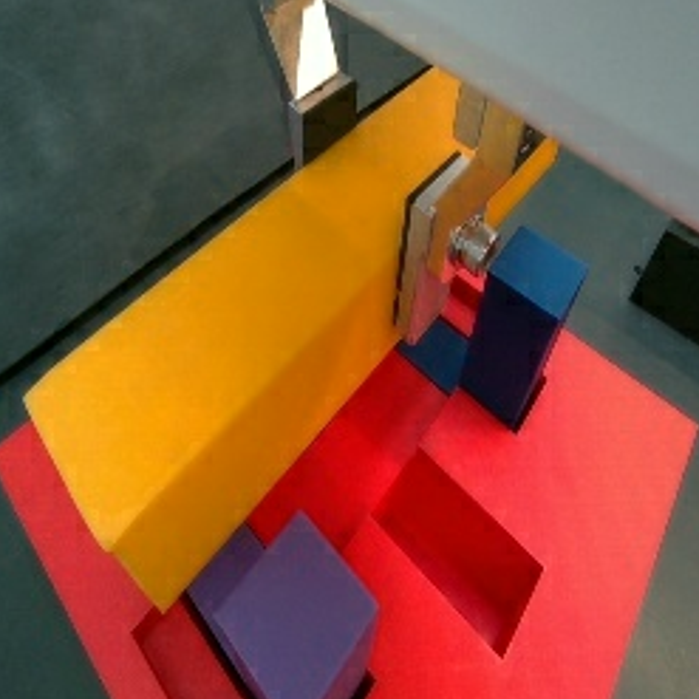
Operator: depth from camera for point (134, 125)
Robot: 31.6 centimeters
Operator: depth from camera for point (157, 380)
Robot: 9.6 centimeters
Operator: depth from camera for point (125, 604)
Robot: 16.0 centimeters
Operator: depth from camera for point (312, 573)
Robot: 11.6 centimeters
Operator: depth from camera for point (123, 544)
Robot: 8.2 centimeters
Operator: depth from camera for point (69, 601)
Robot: 15.9 centimeters
